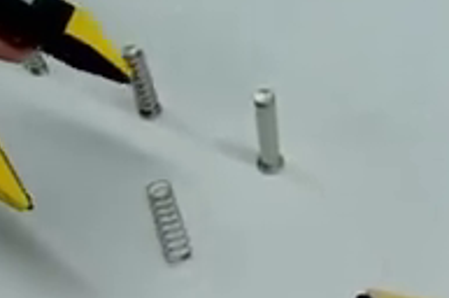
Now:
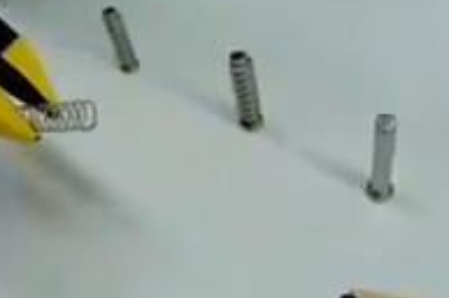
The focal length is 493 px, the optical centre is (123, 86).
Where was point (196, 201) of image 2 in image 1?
[101, 185]
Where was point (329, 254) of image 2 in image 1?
[225, 224]
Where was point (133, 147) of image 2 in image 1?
[43, 142]
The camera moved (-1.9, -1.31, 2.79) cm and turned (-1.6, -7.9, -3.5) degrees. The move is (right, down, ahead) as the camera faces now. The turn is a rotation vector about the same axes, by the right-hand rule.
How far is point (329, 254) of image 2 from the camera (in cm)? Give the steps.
Match in image 1: (225, 224)
Lens distortion: too large to triangulate
Depth by eye ~ 23.5 cm
